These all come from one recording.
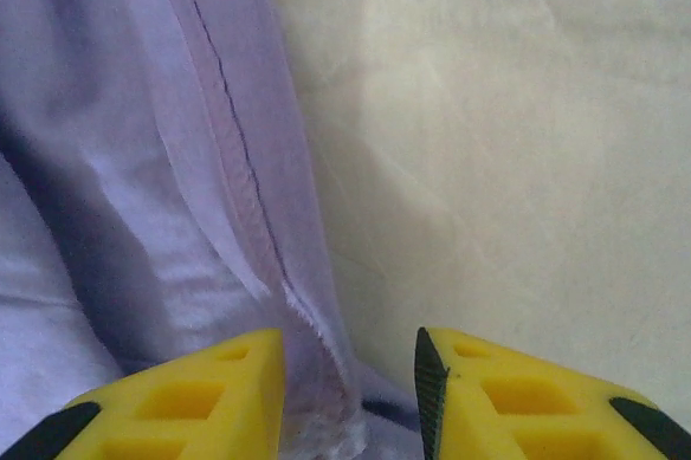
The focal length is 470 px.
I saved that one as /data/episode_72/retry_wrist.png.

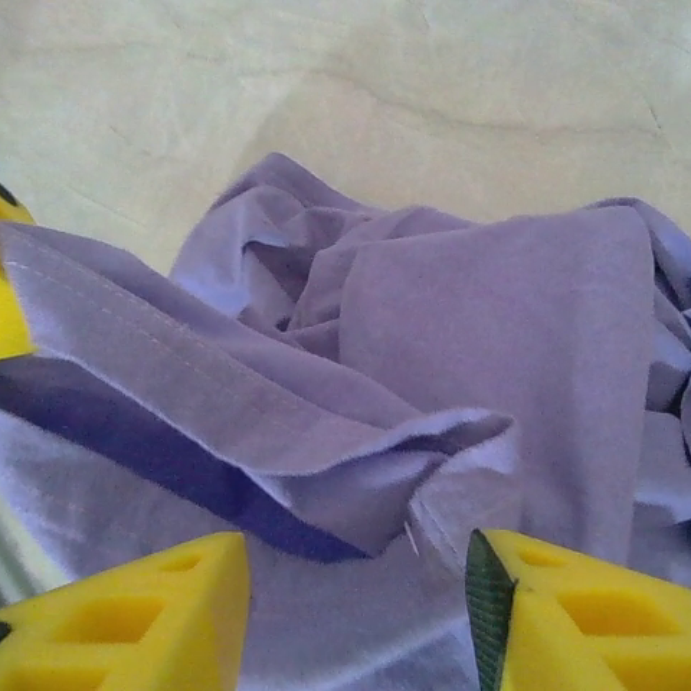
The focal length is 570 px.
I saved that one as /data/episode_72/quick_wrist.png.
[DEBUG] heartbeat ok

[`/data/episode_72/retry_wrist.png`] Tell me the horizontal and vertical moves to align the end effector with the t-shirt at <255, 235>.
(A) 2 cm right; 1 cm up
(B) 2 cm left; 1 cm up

B

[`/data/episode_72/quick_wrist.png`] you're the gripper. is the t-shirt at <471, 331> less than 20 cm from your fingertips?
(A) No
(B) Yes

B

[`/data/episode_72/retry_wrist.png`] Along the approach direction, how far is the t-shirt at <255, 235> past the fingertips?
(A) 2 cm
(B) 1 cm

A

